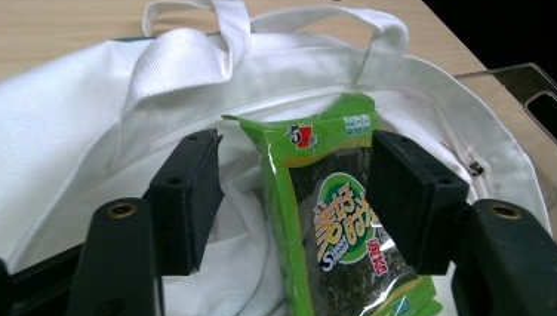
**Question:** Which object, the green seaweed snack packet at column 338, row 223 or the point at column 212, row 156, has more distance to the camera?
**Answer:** the green seaweed snack packet at column 338, row 223

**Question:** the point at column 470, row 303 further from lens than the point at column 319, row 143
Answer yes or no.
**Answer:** no

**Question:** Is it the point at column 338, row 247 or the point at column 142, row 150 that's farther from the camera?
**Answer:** the point at column 338, row 247

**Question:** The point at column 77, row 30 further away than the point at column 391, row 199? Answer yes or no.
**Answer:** yes

